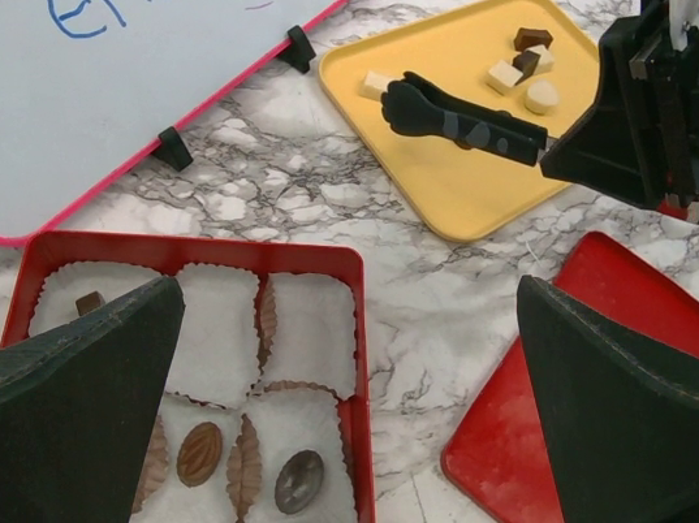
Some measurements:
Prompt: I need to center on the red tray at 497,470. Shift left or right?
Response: right

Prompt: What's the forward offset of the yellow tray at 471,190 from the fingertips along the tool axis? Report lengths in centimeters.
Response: 24.8 cm

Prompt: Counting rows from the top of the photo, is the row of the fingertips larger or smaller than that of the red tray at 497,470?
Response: smaller

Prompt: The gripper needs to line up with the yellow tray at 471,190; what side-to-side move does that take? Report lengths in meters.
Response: 0.093 m to the right

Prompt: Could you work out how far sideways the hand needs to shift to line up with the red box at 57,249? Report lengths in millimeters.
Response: 187 mm to the left

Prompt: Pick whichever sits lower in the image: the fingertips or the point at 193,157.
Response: the fingertips

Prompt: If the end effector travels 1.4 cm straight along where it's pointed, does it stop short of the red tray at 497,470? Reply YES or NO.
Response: YES

